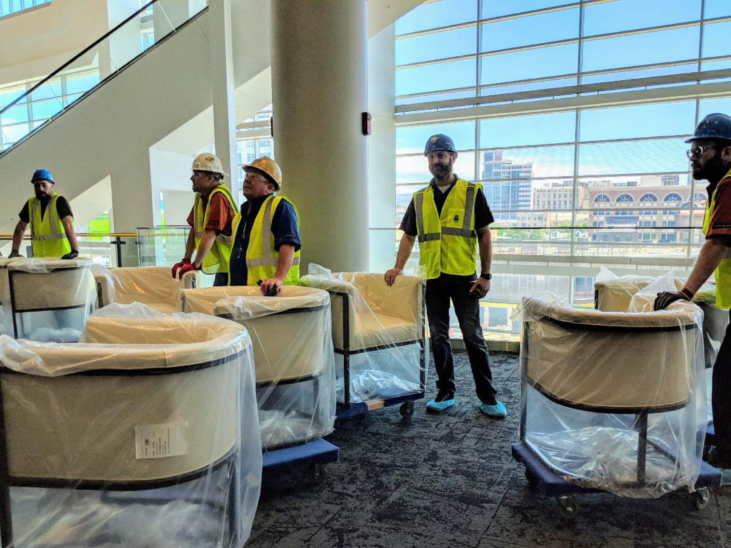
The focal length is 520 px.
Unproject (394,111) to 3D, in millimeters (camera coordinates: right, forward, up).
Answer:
(582, 10409, 3274)

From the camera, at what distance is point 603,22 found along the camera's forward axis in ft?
30.2

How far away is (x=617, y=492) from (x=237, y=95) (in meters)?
5.88

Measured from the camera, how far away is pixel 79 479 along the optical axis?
119 centimetres

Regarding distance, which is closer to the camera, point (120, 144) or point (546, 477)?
point (546, 477)

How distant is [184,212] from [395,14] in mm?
4079

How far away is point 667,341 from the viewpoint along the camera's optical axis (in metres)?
1.64

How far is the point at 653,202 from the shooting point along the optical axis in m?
9.54

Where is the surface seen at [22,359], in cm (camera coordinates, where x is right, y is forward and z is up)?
(-76, 115, -19)

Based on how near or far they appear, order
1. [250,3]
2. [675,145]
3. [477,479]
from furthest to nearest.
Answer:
[675,145]
[250,3]
[477,479]

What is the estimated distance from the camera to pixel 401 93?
34.9ft

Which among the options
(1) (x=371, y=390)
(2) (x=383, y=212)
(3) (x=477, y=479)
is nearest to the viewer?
(3) (x=477, y=479)

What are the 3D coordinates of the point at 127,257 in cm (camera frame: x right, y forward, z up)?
(-257, 559, 17)

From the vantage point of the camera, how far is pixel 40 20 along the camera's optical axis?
1112cm

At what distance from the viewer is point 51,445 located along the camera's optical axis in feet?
3.90

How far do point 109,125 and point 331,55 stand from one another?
14.9ft

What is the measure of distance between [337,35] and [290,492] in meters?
2.86

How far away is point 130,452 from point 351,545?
0.84 m

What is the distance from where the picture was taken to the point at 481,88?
33.3 feet

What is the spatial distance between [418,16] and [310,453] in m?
10.4

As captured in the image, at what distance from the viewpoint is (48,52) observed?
1111cm

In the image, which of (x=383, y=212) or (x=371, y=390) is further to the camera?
(x=383, y=212)

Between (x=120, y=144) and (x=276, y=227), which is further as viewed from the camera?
(x=120, y=144)
